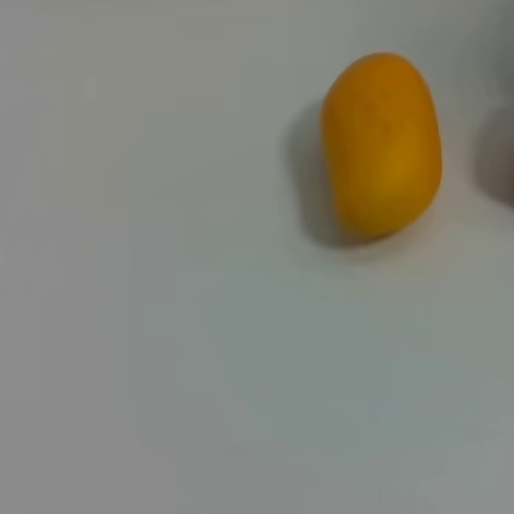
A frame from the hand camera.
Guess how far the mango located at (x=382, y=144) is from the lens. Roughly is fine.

0.40 meters.

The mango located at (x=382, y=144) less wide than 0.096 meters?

Yep.

